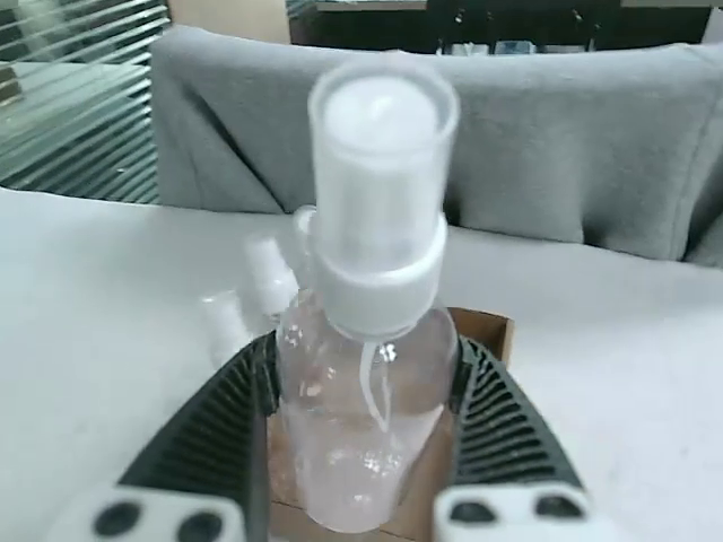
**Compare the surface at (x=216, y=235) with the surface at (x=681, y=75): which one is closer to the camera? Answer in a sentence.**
Looking at the surface at (x=216, y=235) and the surface at (x=681, y=75), the camera sits closer to the surface at (x=681, y=75).

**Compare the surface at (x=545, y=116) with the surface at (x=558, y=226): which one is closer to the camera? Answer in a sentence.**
Looking at the surface at (x=545, y=116) and the surface at (x=558, y=226), the camera sits closer to the surface at (x=545, y=116).

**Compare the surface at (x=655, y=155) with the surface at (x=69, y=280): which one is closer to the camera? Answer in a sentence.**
Looking at the surface at (x=655, y=155) and the surface at (x=69, y=280), the camera sits closer to the surface at (x=655, y=155).

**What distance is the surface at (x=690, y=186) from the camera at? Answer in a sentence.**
The camera depth at the surface at (x=690, y=186) is 40.7 cm.

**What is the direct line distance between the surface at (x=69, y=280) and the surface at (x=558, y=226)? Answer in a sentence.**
The estimated distance from the surface at (x=558, y=226) to the surface at (x=69, y=280) is 47.5 cm.

